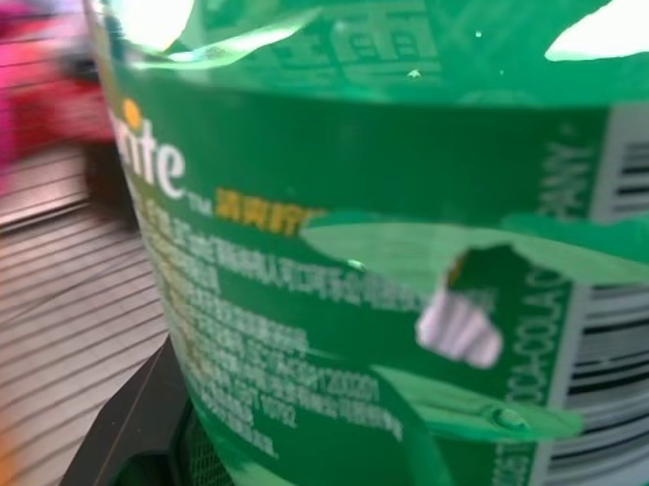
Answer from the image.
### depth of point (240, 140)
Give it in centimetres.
4.9 centimetres

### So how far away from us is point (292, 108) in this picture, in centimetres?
4.6 centimetres

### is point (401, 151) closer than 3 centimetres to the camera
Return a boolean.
false

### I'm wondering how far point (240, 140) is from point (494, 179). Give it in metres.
0.022 metres

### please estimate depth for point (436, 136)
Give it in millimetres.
42 millimetres

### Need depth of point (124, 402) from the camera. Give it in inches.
2.7 inches

